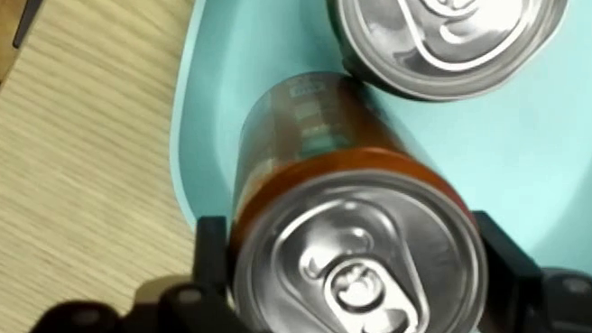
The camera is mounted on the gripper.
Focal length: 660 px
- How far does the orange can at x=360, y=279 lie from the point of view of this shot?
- Around 14.3 centimeters.
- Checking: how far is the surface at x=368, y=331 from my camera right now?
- Around 14.5 centimeters.
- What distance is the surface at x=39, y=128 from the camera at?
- Around 27.2 centimeters.
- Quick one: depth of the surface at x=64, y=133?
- Around 27.3 centimeters.
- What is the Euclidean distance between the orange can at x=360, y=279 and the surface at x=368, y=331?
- Around 1.2 centimeters.
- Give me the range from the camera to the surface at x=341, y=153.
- Around 14.6 centimeters.
